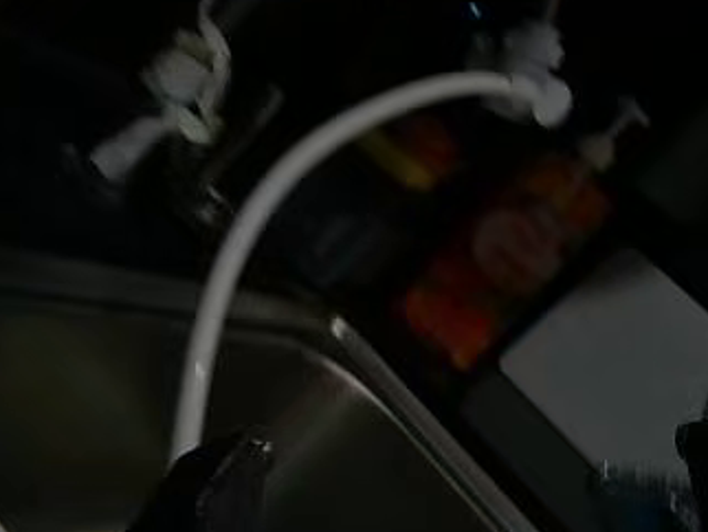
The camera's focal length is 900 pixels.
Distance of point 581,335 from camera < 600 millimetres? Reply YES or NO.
NO
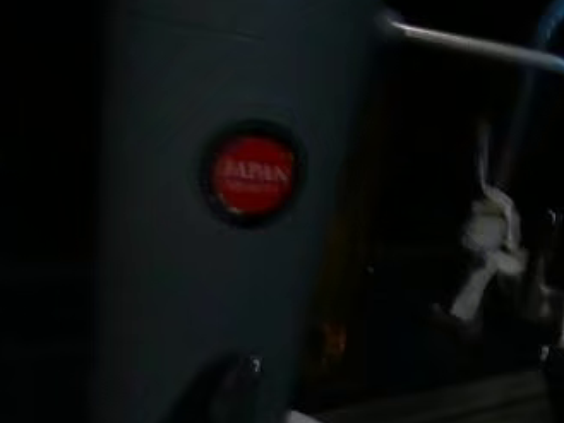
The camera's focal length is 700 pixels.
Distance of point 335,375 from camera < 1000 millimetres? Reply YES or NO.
YES
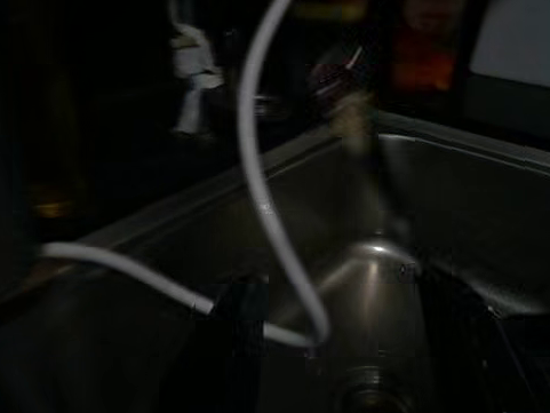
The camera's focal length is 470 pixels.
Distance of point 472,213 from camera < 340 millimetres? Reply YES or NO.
NO
